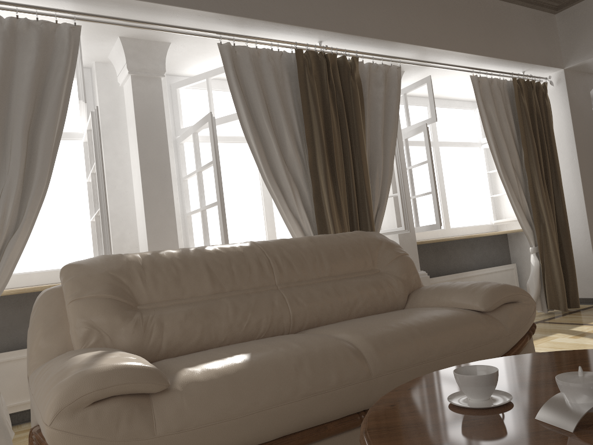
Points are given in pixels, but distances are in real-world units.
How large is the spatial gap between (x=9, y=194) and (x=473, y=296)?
2295 millimetres

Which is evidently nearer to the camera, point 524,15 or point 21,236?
point 21,236

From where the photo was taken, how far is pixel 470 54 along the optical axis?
4.32 meters

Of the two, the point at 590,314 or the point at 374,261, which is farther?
the point at 590,314

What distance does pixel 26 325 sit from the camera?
3.16m

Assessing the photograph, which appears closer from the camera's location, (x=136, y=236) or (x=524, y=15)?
(x=136, y=236)

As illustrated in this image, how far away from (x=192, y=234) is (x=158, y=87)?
1088 millimetres

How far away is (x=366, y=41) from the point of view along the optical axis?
3778mm

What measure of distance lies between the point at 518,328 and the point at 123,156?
272cm

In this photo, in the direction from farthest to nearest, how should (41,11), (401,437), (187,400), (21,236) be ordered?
(41,11), (21,236), (187,400), (401,437)

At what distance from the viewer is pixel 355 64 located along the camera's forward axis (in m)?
3.74

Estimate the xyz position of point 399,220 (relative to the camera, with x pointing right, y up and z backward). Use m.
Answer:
(0.88, 0.02, -4.39)

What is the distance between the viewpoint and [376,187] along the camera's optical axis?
3.79 m

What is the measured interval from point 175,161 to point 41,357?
2215 millimetres

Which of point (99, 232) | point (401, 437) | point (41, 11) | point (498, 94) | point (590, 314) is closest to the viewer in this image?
point (401, 437)

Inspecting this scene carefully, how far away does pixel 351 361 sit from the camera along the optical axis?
1831 mm

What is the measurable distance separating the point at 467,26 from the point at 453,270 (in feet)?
7.53

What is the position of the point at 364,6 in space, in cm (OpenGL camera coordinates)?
(49, 157, -373)

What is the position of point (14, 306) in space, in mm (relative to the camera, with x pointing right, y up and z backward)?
(-1723, -515, -3141)

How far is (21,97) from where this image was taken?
8.63 ft

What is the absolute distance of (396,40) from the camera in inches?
152

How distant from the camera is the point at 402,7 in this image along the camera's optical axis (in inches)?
155

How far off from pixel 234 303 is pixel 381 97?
234 centimetres
